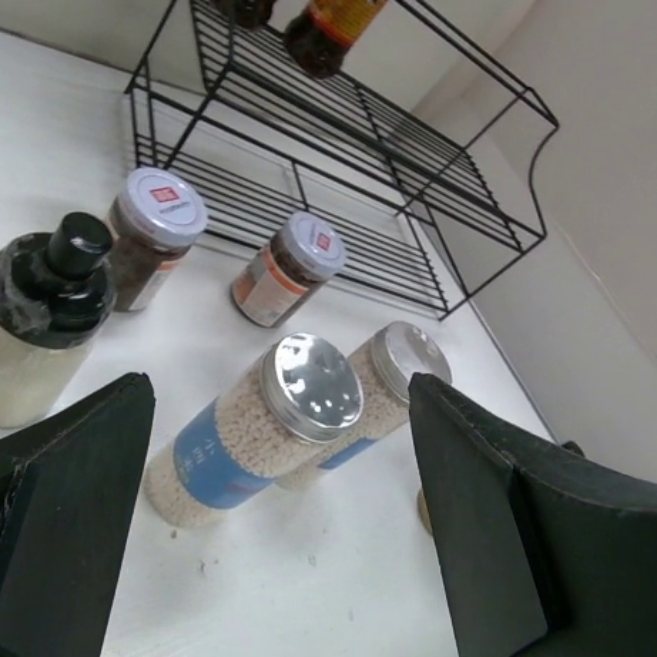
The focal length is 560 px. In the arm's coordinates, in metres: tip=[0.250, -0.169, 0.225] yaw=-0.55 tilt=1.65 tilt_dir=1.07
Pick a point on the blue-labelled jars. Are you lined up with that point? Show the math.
Blue-labelled jars: pixel (255, 429)
Going straight down, the gripper lands at: (36, 607)
Offset right in the picture: about 0.054 m
Offset up in the picture: about 0.063 m
Picture right, in the arm's axes = (cos(yaw), sin(yaw)) = (cos(-0.55), sin(-0.55)) = (0.853, -0.523)
Picture up, in the arm's axes = (-sin(yaw), cos(yaw)) = (0.523, 0.853)
Move = offset right * picture right + offset up * picture up = 0.054 * (0.853, -0.523) + 0.063 * (0.523, 0.853) = (0.079, 0.025) m
New position = tip + move = (0.250, -0.169) + (0.079, 0.025) = (0.329, -0.144) m
Distance to move = sqrt(0.079^2 + 0.025^2) = 0.083 m
Lined up (within 0.02 m)? 0.083 >= 0.02, so no
